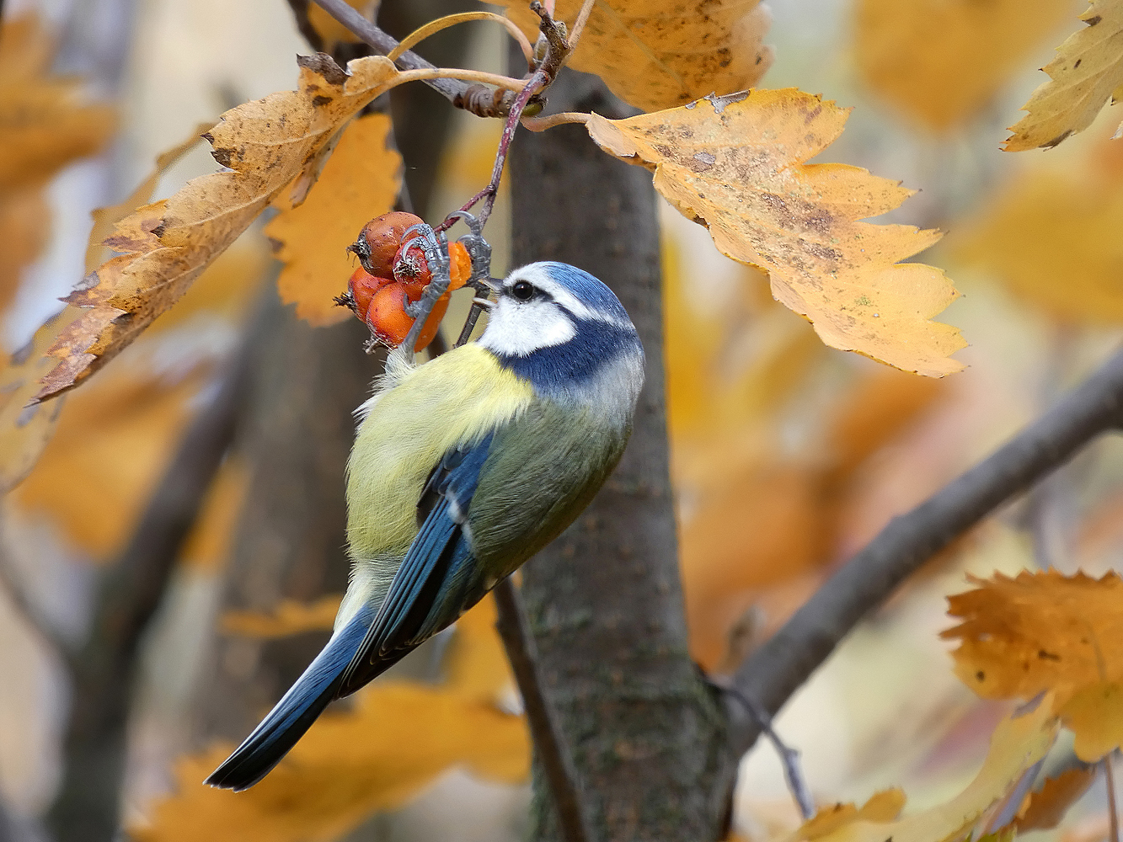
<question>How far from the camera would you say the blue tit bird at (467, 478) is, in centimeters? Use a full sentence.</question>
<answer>Seen from the camera, the blue tit bird at (467, 478) lies at a depth of 31.5 cm.</answer>
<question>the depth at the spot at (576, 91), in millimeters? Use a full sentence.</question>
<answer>Seen from the camera, the spot at (576, 91) lies at a depth of 327 mm.</answer>
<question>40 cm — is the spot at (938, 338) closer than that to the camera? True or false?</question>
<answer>true</answer>
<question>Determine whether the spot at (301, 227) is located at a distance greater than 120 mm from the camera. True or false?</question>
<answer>true</answer>
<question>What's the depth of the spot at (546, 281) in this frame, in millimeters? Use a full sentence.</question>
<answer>The spot at (546, 281) sits 325 mm from the camera.</answer>
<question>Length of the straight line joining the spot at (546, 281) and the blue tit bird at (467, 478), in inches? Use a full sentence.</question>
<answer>Taking depth into account, the spot at (546, 281) and the blue tit bird at (467, 478) are 1.7 in apart.</answer>
